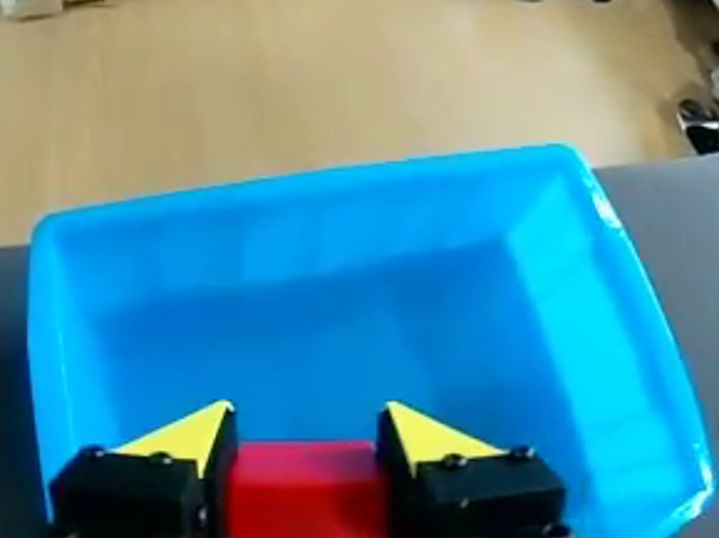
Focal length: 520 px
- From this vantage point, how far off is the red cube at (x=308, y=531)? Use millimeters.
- About 97 millimeters.
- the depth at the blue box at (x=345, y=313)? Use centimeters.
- About 23.5 centimeters.
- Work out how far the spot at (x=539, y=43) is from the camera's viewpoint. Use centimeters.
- About 152.1 centimeters.
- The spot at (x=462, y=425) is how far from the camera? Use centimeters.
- About 22.4 centimeters.
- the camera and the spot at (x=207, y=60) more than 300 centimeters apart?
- No.
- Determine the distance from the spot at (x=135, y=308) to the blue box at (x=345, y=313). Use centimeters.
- About 9.3 centimeters.
